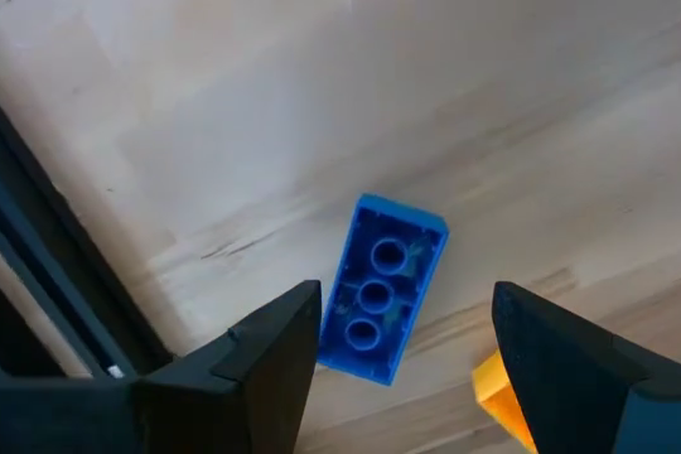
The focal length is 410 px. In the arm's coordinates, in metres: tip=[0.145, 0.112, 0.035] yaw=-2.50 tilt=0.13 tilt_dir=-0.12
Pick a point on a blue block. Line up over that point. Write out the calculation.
Blue block: at (397, 233)
Where the gripper would land: (416, 257)
Error right in the picture: about -0.007 m
Error up in the picture: about 0.009 m
Picture right, in the arm's axes = (cos(yaw), sin(yaw)) = (cos(-2.50), sin(-2.50)) = (-0.801, -0.598)
Picture up, in the arm's axes = (-sin(yaw), cos(yaw)) = (0.598, -0.801)
Move = error right * picture right + error up * picture up = -0.007 * (-0.801, -0.598) + 0.009 * (0.598, -0.801) = (0.011, -0.003) m
New position = tip + move = (0.145, 0.112) + (0.011, -0.003) = (0.156, 0.109) m
Length of the move = sqrt(0.011^2 + (-0.003)^2) = 0.011 m
Lined up before the move (within 0.02 m)? 0.011 < 0.02, so yes
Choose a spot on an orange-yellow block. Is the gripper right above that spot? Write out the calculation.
Orange-yellow block: at (496, 396)
Where the gripper would land: (416, 257)
Error right in the picture: about 0.033 m
Error up in the picture: about -0.058 m
Picture right, in the arm's axes = (cos(yaw), sin(yaw)) = (cos(-2.50), sin(-2.50)) = (-0.801, -0.598)
Picture up, in the arm's axes = (-sin(yaw), cos(yaw)) = (0.598, -0.801)
Move = error right * picture right + error up * picture up = 0.033 * (-0.801, -0.598) + (-0.058) * (0.598, -0.801) = (-0.061, 0.027) m
New position = tip + move = (0.145, 0.112) + (-0.061, 0.027) = (0.084, 0.139) m
Length of the move = sqrt((-0.061)^2 + 0.027^2) = 0.067 m
Lined up (within 0.02 m)? 0.067 >= 0.02, so no
